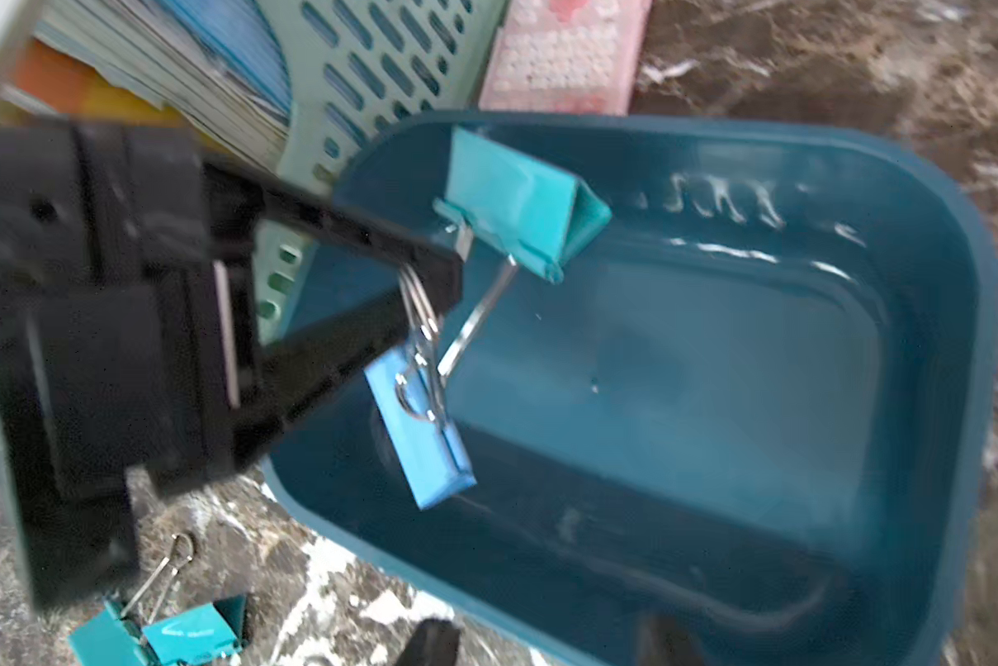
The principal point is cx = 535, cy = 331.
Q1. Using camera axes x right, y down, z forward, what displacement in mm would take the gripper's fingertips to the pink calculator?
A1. [13, -179, 187]

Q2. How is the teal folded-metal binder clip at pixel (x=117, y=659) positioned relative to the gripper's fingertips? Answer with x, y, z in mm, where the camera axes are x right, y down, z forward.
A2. [-225, 113, 202]

